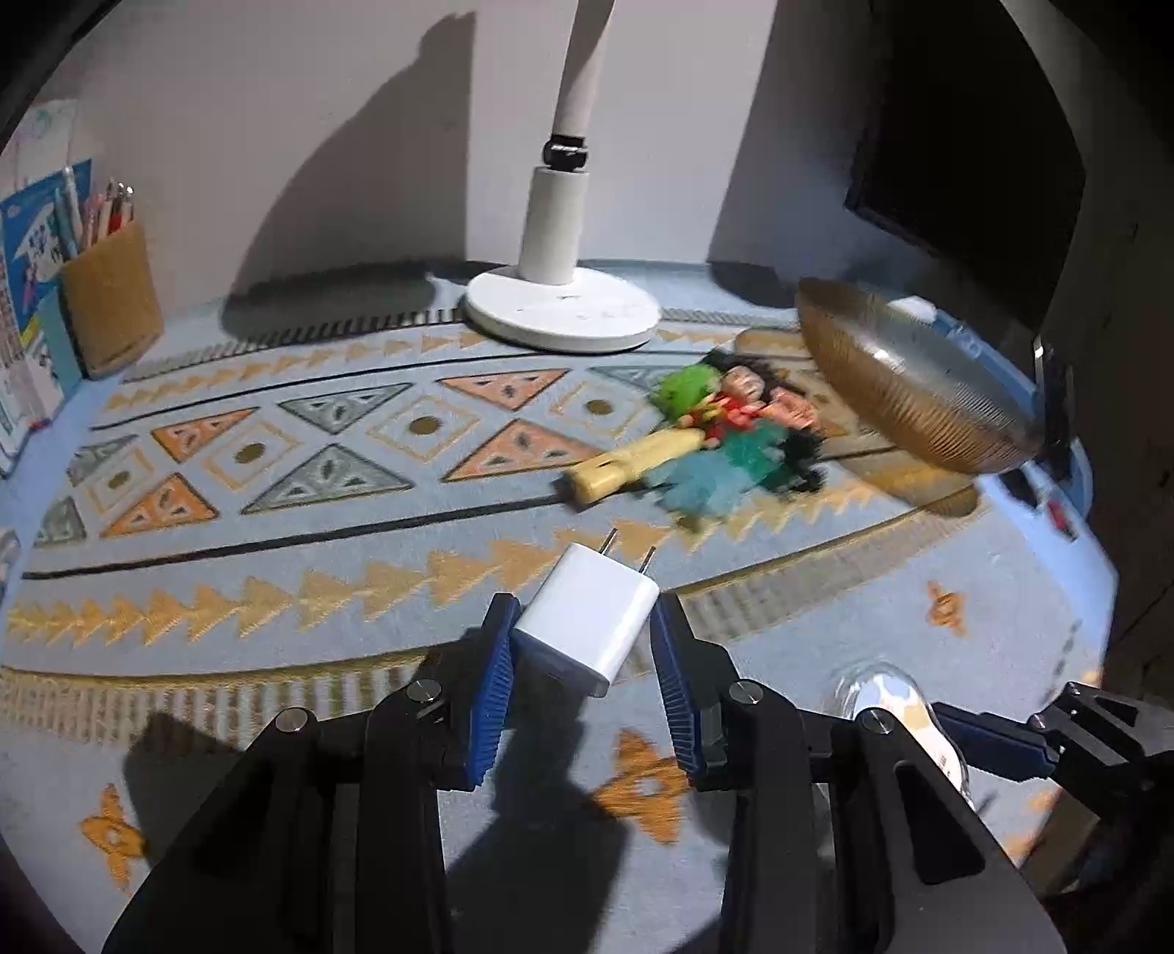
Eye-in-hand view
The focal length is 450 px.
- Before I pick it up, is the white plug charger at column 585, row 621 wider than 4 cm?
= no
- Let me know the depth of the yellow marker at column 607, row 475. (Unit: cm) Round it. Just the number.
= 20
- How far away does the white plug charger at column 585, row 621 sit from the point where this was shot? (Unit: cm) Round it. Just the number.
= 10
